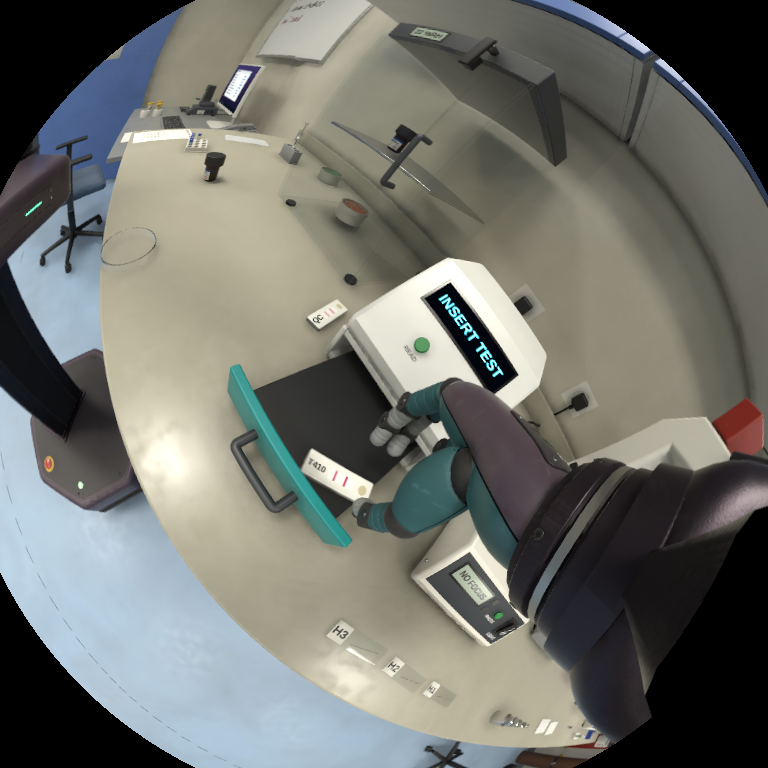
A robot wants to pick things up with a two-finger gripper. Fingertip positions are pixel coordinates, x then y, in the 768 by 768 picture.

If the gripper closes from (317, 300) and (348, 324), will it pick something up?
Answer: Yes

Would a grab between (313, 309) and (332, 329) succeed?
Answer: Yes

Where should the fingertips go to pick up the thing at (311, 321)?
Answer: [[316, 305], [338, 327]]

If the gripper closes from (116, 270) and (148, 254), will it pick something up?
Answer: No

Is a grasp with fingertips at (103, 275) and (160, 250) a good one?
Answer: Yes

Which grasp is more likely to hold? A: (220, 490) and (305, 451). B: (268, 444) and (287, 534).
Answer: A

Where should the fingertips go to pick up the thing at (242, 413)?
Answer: [[219, 456], [312, 483]]

